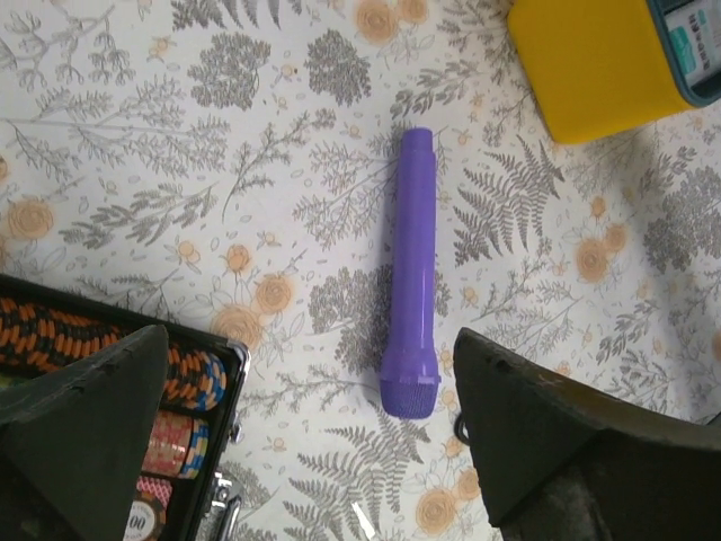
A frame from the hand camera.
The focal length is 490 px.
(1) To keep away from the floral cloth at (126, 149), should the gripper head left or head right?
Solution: right
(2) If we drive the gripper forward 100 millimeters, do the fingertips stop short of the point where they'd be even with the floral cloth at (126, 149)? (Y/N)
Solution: Y
